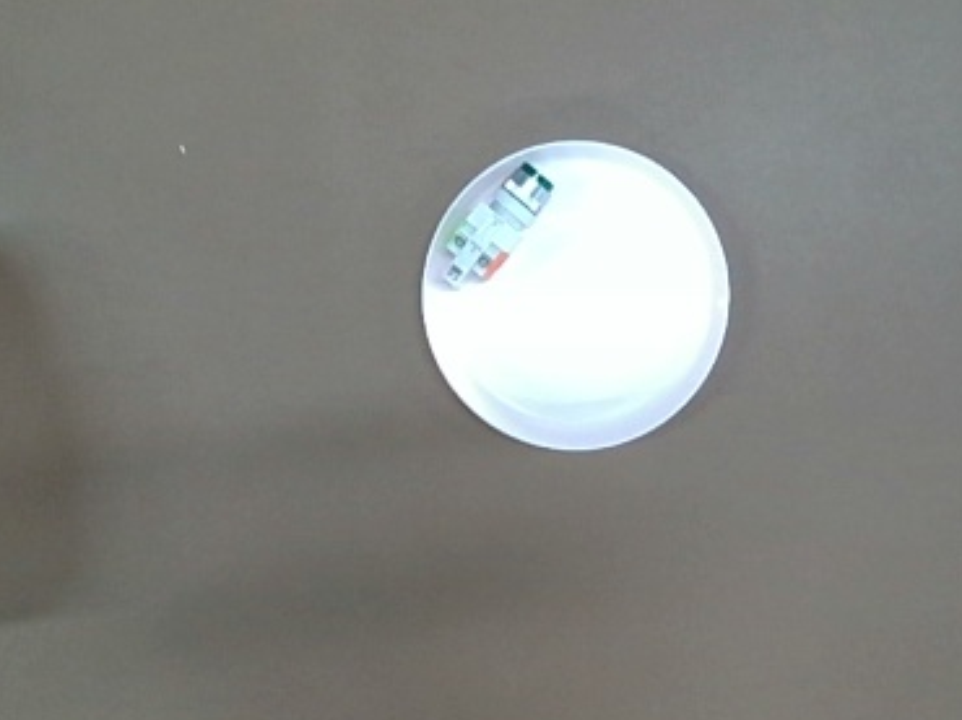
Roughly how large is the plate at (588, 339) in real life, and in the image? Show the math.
Real size ≈ 18.4 cm
Opposite edges: (575, 141), (575, 448)
Apparent size = 448 - 141 = 307 px
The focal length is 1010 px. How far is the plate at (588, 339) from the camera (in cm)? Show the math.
Distance = focal length · real size / apparent size = 1010 · 18.4 / 307 = 60.5 cm
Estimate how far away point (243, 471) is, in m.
0.646
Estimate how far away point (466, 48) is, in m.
0.599
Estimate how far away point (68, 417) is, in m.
0.643
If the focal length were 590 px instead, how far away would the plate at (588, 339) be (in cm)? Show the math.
Distance = focal length · real size / apparent size = 590 · 18.4 / 307 = 35.4 cm
